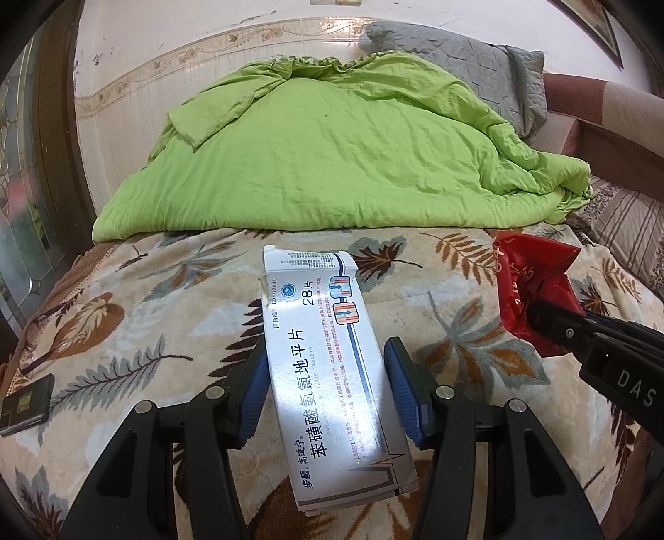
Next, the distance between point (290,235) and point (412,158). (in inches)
11.9 in or so.
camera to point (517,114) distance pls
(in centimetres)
Close to 57.6 cm.
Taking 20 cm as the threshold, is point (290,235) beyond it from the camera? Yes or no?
Yes.
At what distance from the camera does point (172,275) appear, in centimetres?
32.6 cm from the camera.
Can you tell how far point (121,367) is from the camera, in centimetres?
Its depth is about 19.0 cm.
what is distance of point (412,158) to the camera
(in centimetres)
It's roughly 47.4 cm from the lens.
